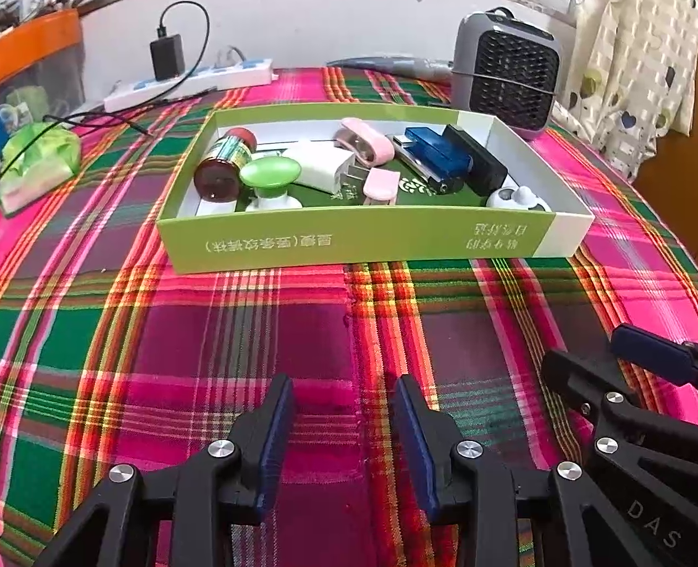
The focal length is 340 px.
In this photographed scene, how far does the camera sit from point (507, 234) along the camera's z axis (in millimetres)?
167

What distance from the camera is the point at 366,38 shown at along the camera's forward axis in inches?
21.19

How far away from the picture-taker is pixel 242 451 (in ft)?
0.250

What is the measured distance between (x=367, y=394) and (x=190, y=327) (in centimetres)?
8.3

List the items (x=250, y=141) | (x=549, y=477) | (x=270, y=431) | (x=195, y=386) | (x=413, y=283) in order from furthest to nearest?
1. (x=250, y=141)
2. (x=413, y=283)
3. (x=195, y=386)
4. (x=270, y=431)
5. (x=549, y=477)

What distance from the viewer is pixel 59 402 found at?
0.106 metres

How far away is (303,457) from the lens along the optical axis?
108mm

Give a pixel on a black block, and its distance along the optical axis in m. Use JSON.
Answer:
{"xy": [476, 164], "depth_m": 0.217}

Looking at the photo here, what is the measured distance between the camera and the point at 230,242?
5.85 inches

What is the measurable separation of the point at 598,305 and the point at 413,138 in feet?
0.547

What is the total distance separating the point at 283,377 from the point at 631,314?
209 mm

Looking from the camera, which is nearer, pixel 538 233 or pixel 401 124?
pixel 538 233

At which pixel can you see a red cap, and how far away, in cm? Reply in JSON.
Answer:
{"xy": [243, 136], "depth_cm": 20.6}

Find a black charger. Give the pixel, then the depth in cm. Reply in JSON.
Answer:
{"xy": [168, 58], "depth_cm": 34.9}

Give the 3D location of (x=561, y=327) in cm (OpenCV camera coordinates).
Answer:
(11.1, 2.2, 15.3)

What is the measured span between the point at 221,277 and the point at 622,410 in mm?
179

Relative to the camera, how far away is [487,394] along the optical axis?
128 mm

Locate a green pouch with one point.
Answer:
(39,159)

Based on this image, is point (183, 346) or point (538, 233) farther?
point (538, 233)

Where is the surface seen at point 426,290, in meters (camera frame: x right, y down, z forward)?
(0.038, 0.004, 0.163)

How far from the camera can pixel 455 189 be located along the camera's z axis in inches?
8.65

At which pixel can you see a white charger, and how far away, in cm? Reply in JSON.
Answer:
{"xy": [321, 164], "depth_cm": 19.8}

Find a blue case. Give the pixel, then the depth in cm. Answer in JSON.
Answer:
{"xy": [434, 153], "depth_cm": 21.5}
